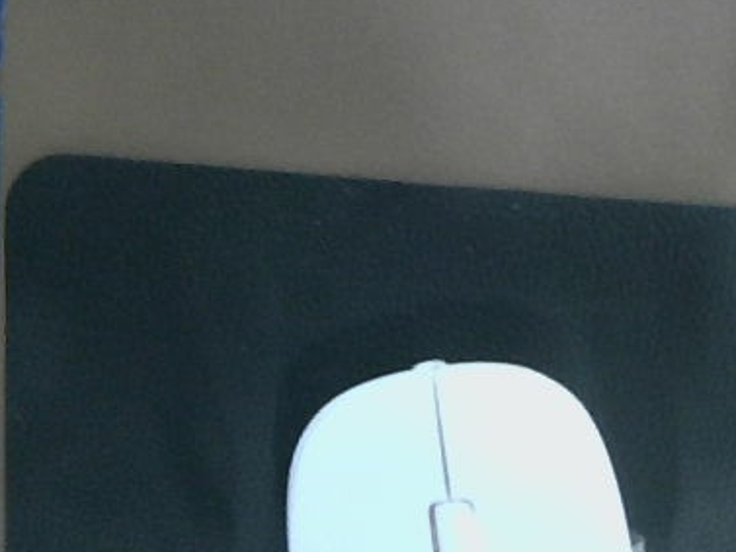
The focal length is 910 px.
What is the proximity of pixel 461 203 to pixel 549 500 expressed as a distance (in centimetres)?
5.2

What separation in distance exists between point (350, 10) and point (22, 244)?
72 mm

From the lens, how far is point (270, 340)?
168mm

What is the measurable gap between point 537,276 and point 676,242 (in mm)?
25

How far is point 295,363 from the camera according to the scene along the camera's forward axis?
6.62 inches

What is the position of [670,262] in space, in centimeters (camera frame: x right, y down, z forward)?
(5.4, -0.2, 15.9)

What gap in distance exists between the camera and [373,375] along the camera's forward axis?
168mm

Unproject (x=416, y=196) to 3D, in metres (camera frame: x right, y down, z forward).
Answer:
(0.009, -0.014, 0.160)

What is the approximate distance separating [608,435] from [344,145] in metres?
0.072

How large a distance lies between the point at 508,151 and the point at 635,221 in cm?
2.6

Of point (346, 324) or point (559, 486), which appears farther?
point (346, 324)

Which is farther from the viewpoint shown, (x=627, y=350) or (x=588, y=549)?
(x=627, y=350)

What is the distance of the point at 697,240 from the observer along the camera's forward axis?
15.8 cm

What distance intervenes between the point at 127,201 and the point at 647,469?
10.7cm

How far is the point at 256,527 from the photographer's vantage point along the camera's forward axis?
6.93 inches

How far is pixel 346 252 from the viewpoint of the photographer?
0.163 m

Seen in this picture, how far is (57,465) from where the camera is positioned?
0.176 meters

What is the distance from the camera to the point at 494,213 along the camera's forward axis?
0.159 meters

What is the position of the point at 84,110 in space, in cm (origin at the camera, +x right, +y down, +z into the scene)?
(-4.9, -2.9, 16.0)

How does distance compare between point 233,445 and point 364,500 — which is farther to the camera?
point 233,445

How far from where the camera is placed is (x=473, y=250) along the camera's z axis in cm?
16.1
